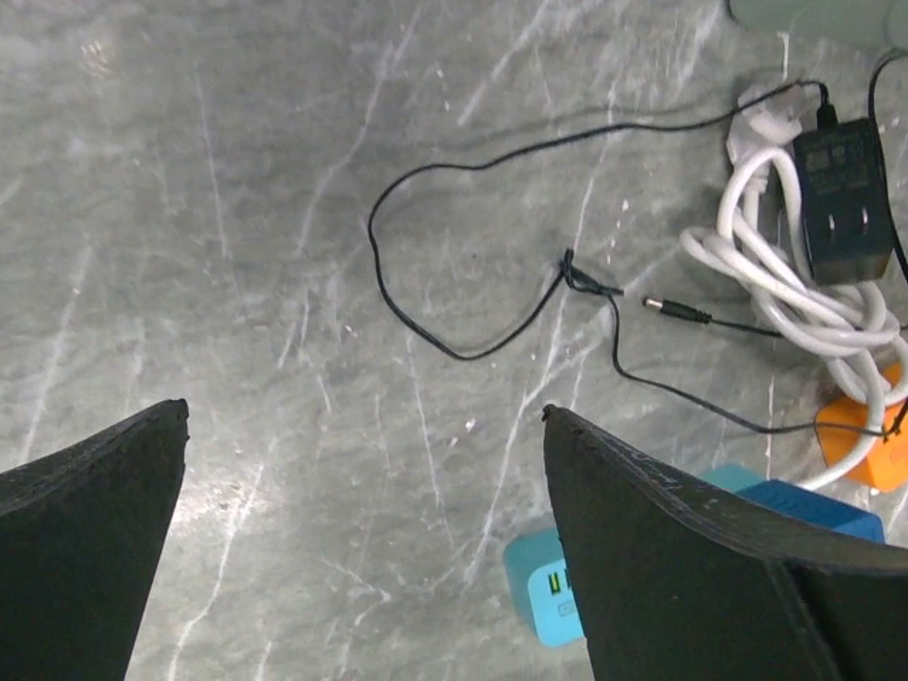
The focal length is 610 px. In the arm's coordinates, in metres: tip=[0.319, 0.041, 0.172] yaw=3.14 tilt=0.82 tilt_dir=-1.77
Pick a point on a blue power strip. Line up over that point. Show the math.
Blue power strip: at (534, 561)
Where the gripper would land: (309, 350)
Gap right in the picture ≈ 0.117 m
Gap up in the picture ≈ -0.111 m
Picture right, in the arm's axes = (cos(yaw), sin(yaw)) = (cos(3.14), sin(3.14)) = (-1.000, 0.002)
Picture up, in the arm's axes = (-sin(yaw), cos(yaw)) = (-0.002, -1.000)
Move = gap right × picture right + gap up × picture up = 0.117 × (-1.000, 0.002) + (-0.111) × (-0.002, -1.000) = (-0.117, 0.111) m
New position = tip + move = (0.319, 0.041) + (-0.117, 0.111) = (0.202, 0.152) m
Length of the move = √((-0.117)² + 0.111²) = 0.161 m
Lined up before the move (within 0.02 m)? 0.161 ≥ 0.02, so no
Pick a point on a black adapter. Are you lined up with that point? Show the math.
Black adapter: at (839, 152)
Where the gripper would land: (309, 350)
Gap right in the picture ≈ 0.263 m
Gap up in the picture ≈ 0.103 m
Picture right, in the arm's axes = (cos(yaw), sin(yaw)) = (cos(3.14), sin(3.14)) = (-1.000, 0.002)
Picture up, in the arm's axes = (-sin(yaw), cos(yaw)) = (-0.002, -1.000)
Move = gap right × picture right + gap up × picture up = 0.263 × (-1.000, 0.002) + 0.103 × (-0.002, -1.000) = (-0.263, -0.102) m
New position = tip + move = (0.319, 0.041) + (-0.263, -0.102) = (0.056, -0.061) m
Length of the move = √((-0.263)² + (-0.102)²) = 0.282 m
Lined up (within 0.02 m)? 0.282 ≥ 0.02, so no
